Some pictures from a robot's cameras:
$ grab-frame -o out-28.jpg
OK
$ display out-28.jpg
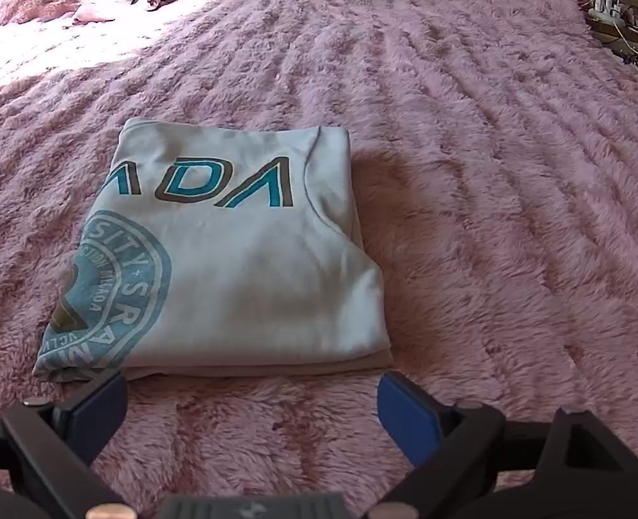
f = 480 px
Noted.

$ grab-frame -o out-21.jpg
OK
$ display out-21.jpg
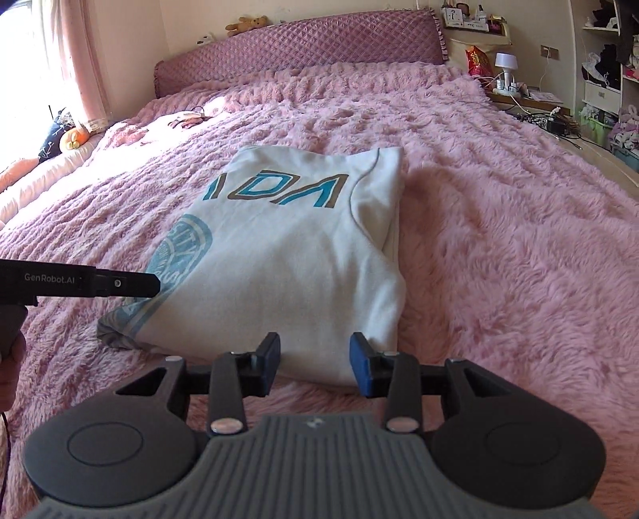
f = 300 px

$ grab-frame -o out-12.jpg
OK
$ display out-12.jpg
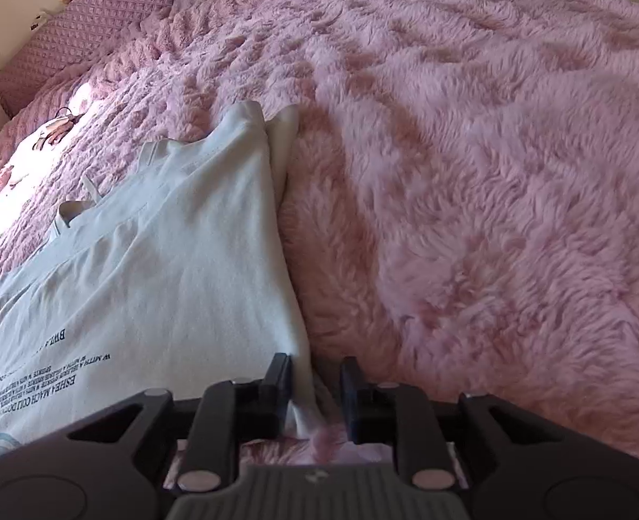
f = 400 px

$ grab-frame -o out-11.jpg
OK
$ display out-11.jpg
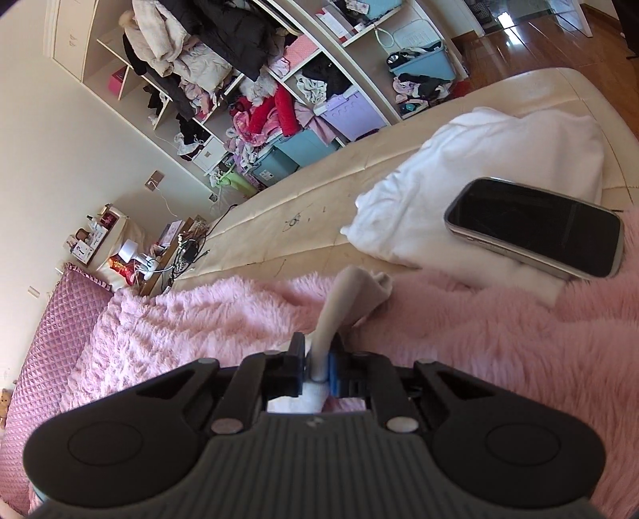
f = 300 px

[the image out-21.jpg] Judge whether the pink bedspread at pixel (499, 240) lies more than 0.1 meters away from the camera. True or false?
True
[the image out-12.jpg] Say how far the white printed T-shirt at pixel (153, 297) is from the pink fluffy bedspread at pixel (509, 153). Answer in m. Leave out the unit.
0.200
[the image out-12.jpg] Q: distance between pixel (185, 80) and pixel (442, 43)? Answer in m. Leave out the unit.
0.459
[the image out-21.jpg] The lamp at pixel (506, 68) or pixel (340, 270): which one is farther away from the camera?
lamp at pixel (506, 68)
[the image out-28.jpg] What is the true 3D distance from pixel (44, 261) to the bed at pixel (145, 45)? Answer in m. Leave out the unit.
0.687
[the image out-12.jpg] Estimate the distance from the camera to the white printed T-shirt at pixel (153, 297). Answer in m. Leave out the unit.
0.195
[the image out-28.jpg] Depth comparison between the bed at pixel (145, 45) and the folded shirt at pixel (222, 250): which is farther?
bed
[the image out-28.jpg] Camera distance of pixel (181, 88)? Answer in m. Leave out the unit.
0.663
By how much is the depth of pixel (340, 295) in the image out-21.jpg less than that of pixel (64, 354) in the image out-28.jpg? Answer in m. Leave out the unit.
0.107
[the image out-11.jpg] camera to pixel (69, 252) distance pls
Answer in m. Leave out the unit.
1.559
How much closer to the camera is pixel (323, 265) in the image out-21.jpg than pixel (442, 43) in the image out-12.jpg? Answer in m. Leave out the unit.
0.130
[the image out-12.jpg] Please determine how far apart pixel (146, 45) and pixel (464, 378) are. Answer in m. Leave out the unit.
1.516
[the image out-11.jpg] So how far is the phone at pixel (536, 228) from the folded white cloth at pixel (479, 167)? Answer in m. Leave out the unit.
0.107
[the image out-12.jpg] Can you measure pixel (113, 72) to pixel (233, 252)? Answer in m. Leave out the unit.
1.470
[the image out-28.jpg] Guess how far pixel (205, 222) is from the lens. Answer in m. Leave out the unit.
0.378
